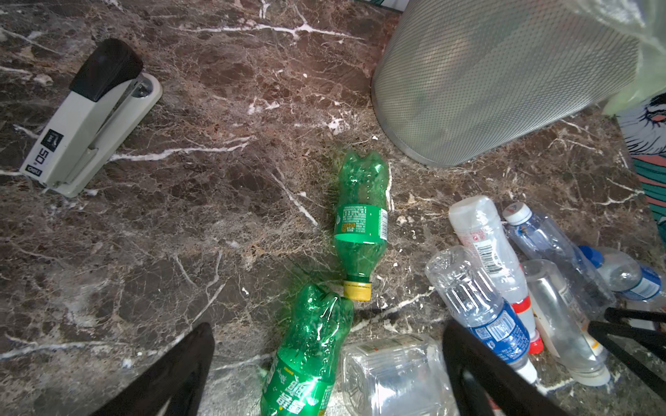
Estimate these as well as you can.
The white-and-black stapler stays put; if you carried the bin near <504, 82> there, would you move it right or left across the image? left
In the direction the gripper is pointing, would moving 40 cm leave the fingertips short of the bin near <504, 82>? No.
